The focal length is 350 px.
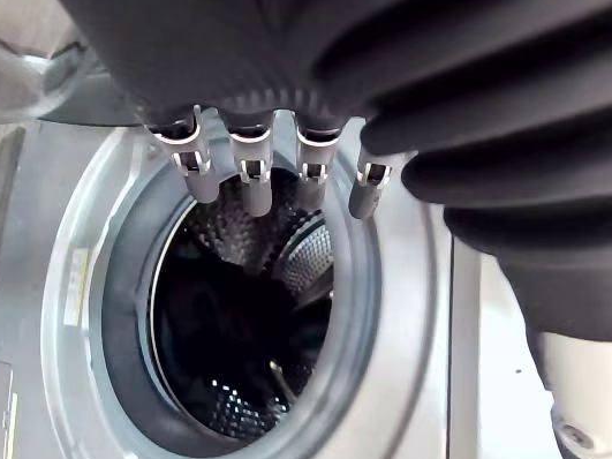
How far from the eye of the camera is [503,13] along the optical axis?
0.138ft

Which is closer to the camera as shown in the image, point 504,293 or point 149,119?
point 149,119

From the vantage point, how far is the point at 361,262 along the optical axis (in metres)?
0.239

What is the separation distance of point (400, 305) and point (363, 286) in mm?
30

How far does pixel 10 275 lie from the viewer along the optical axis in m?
0.520

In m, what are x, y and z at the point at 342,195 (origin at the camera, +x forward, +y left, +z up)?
(0.265, -0.028, 0.025)

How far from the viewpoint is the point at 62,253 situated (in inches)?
17.71

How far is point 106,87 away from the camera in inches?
12.77

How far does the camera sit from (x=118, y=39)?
7.0 centimetres

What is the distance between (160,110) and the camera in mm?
88

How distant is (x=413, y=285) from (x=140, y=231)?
1.127ft

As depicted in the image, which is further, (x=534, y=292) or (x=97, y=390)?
(x=97, y=390)

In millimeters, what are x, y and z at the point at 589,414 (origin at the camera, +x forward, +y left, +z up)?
(101, -90, -59)

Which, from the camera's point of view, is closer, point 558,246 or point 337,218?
point 558,246

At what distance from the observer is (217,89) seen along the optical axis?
0.078 meters

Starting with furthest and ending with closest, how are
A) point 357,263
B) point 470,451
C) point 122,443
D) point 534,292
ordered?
point 122,443 > point 357,263 > point 470,451 > point 534,292

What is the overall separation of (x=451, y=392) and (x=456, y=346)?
2.5 cm

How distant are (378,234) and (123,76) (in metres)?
0.184

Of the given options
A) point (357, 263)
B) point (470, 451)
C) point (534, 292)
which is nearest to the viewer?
point (534, 292)

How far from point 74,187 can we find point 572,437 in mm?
546

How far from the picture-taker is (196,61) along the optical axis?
7.2 centimetres

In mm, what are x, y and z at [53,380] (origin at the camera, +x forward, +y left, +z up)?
(409, 295, -177)

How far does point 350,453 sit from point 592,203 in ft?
0.689
